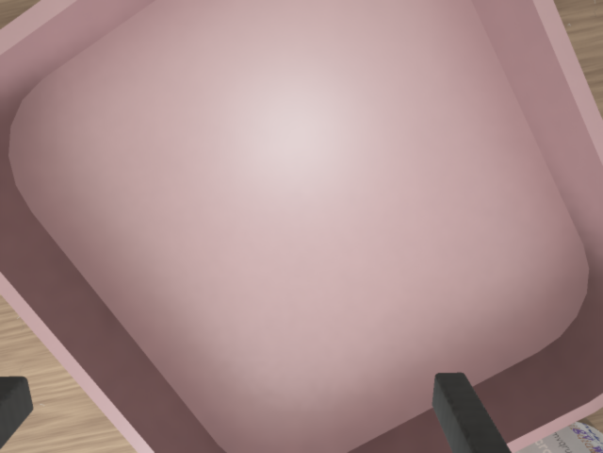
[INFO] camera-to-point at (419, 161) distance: 20 cm
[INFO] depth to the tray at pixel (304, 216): 21 cm
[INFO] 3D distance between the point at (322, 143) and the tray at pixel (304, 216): 3 cm
